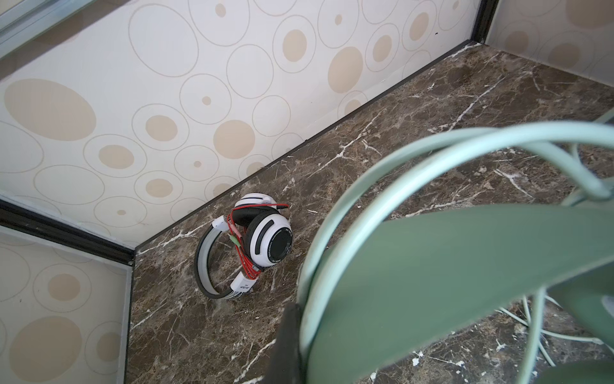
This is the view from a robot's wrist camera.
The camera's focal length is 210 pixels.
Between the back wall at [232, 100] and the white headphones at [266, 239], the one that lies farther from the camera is the back wall.
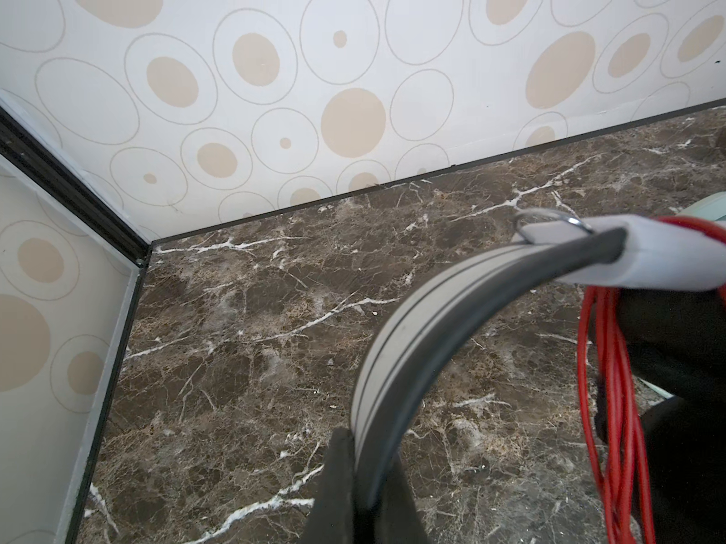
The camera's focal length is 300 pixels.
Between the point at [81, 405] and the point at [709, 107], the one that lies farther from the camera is the point at [709, 107].
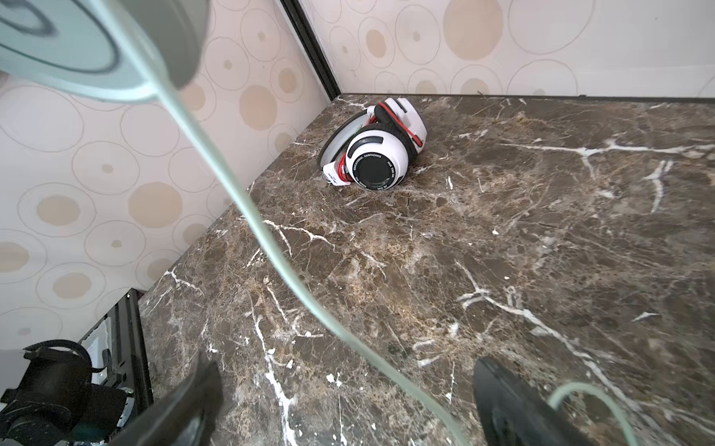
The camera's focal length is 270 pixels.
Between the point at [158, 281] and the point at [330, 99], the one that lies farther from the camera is the point at [330, 99].
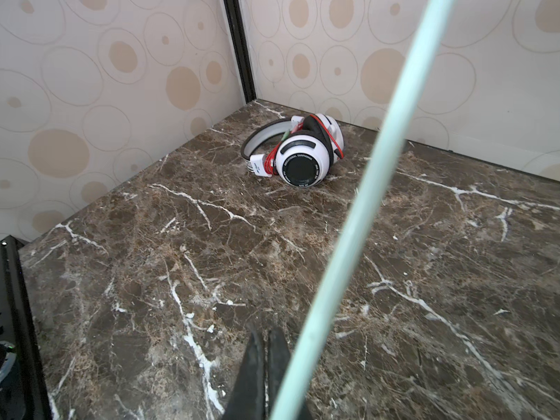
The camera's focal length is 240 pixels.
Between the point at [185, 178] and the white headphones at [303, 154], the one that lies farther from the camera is the point at [185, 178].
